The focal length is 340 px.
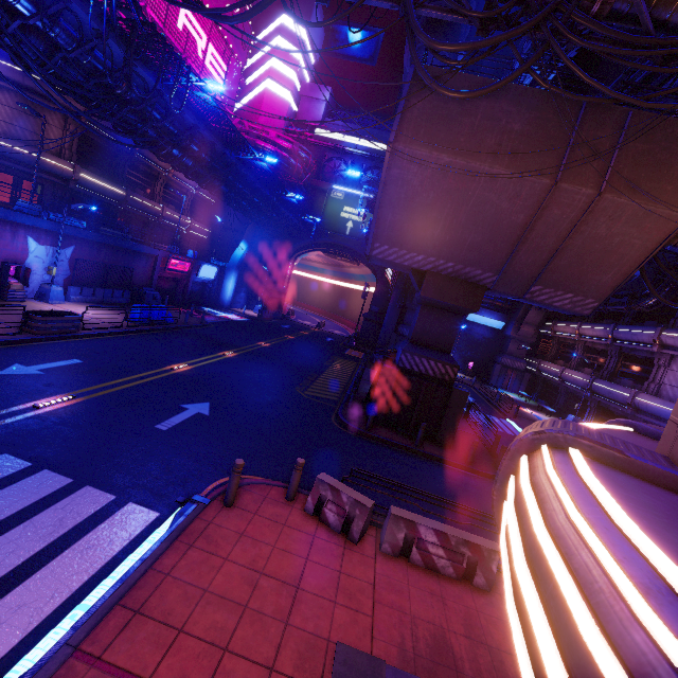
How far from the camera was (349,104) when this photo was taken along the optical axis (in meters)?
51.2

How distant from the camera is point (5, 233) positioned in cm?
1770

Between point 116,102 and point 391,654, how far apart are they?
22499 mm

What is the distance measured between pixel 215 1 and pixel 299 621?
47.0 m

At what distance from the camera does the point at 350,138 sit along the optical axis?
43656 mm

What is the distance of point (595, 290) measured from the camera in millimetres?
13805

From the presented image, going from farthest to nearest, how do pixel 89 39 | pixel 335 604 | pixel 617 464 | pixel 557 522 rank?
pixel 89 39
pixel 335 604
pixel 617 464
pixel 557 522

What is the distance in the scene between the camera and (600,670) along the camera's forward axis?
78cm

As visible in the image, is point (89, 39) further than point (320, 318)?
No

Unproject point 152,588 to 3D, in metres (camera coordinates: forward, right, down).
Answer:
(5.31, -2.93, 3.91)

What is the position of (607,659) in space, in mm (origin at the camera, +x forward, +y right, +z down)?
(759, 601, 718)

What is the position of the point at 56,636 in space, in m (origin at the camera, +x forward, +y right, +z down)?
(4.40, -3.66, 3.86)

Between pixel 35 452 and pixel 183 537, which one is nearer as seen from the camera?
pixel 183 537

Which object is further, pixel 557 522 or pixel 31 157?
pixel 31 157

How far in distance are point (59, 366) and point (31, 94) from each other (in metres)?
22.0

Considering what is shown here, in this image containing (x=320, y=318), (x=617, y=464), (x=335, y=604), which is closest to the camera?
(x=617, y=464)

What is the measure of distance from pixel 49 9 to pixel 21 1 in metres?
0.72

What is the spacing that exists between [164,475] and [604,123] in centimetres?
1680

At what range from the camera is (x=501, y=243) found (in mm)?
13500

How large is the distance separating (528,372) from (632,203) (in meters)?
35.6

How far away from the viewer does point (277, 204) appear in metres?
33.8

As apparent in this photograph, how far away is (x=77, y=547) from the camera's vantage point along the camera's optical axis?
19.1 feet

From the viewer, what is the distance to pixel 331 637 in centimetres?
537
